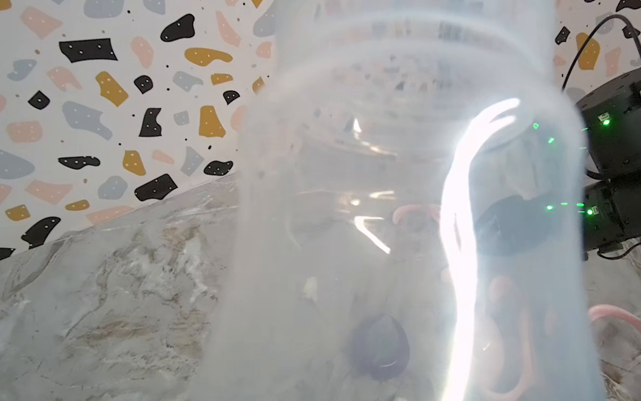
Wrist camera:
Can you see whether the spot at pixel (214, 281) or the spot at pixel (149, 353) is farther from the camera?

The spot at pixel (214, 281) lies farther out.

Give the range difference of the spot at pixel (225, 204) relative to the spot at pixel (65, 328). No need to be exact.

Approximately 0.15 m.

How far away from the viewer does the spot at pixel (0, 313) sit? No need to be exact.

0.46 m, roughly.

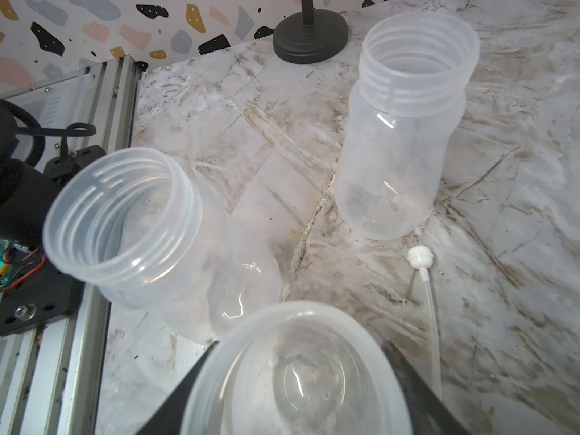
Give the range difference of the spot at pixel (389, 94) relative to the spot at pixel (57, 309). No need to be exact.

Approximately -0.12 m.

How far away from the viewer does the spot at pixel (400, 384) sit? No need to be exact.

0.07 m, roughly.

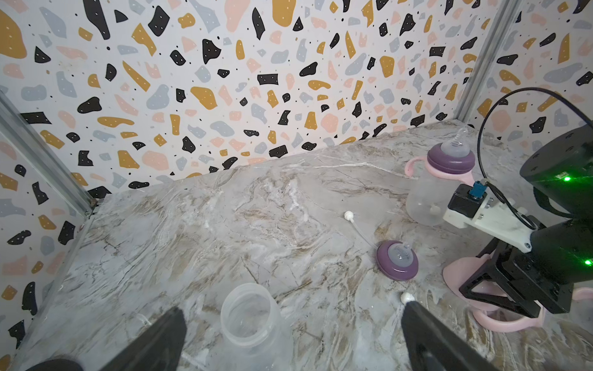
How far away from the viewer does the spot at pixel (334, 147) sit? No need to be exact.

0.68 m, roughly.

